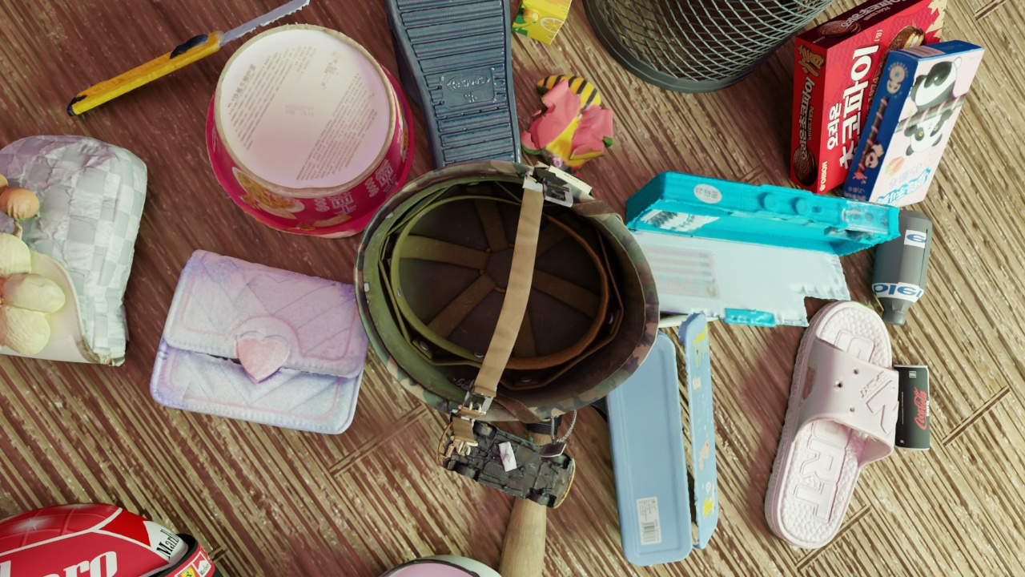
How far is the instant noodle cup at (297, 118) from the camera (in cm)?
60.6
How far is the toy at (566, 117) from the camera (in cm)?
66.6
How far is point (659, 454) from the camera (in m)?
0.607
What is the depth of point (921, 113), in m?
0.662
